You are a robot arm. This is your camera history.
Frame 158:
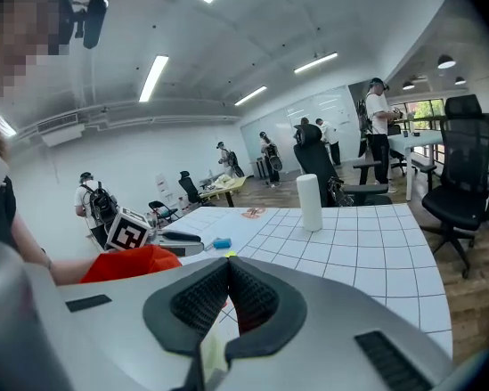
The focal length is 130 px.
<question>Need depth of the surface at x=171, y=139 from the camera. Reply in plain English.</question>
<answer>The distance from the camera to the surface at x=171, y=139 is 12 feet.</answer>
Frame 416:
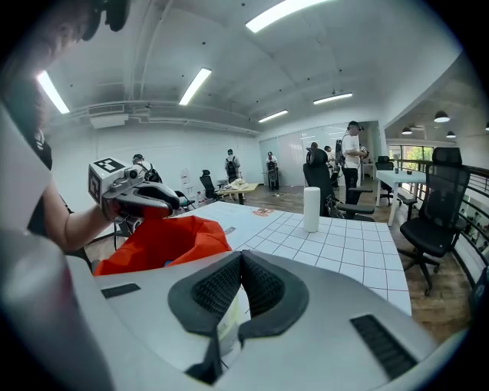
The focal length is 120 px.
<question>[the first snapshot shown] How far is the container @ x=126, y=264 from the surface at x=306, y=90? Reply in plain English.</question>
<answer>distance from the container @ x=126, y=264 to the surface at x=306, y=90 is roughly 18 feet</answer>
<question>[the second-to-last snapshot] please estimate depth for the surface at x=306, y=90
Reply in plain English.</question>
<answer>From the lens, the surface at x=306, y=90 is about 12 feet away.</answer>
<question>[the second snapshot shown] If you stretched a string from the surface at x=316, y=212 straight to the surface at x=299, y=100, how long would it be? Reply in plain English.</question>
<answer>The distance from the surface at x=316, y=212 to the surface at x=299, y=100 is 18 feet.</answer>
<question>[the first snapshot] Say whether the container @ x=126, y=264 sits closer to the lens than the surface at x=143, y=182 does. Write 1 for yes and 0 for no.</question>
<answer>1</answer>
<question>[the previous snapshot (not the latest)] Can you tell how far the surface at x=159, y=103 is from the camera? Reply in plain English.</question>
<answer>The estimated depth of the surface at x=159, y=103 from the camera is 10 feet.</answer>
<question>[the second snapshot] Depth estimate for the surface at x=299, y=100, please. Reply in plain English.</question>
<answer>Relative to the camera, the surface at x=299, y=100 sits at a depth of 12 feet.</answer>
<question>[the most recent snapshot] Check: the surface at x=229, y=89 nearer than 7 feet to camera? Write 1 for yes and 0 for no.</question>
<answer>0</answer>
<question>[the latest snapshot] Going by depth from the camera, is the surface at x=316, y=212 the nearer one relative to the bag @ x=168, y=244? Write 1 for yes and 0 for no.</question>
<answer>0</answer>
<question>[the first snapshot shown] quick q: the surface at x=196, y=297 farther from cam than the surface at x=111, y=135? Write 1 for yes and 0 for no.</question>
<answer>0</answer>
